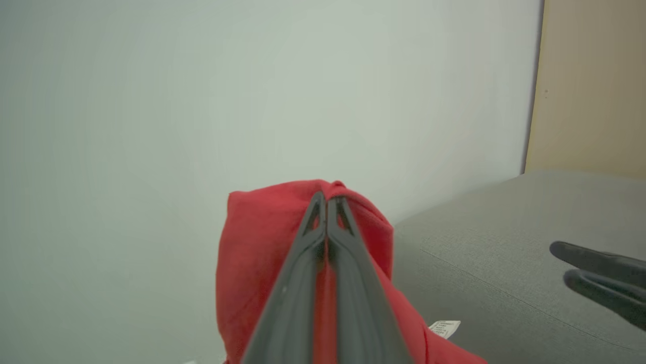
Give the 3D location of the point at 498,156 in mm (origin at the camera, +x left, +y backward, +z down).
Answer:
(-849, -1172, -180)

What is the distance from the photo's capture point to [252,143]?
1.764ft

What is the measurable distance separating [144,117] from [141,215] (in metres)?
0.179

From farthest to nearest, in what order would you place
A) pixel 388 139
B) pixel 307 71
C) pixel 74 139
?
pixel 388 139, pixel 307 71, pixel 74 139

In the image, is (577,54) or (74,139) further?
(577,54)

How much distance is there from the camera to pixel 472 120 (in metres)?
0.976

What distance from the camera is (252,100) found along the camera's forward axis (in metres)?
0.520

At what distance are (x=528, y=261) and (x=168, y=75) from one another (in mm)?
762

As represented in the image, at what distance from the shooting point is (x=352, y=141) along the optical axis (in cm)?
68.6

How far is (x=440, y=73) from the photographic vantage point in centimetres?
81.9

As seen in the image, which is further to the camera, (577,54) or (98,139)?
(577,54)

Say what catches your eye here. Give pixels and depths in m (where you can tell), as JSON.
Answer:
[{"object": "seat", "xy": [504, 262], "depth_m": 0.481}, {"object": "clothing", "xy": [252, 262]}, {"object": "tan panel", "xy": [590, 85], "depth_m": 0.925}]

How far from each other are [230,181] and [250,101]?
174 mm

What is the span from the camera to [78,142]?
0.381m

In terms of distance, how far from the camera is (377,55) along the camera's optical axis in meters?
0.668

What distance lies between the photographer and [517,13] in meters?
0.985

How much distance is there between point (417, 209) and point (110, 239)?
2.876 ft

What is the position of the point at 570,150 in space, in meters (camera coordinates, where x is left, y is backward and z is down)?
(-1.084, -1.032, -0.190)
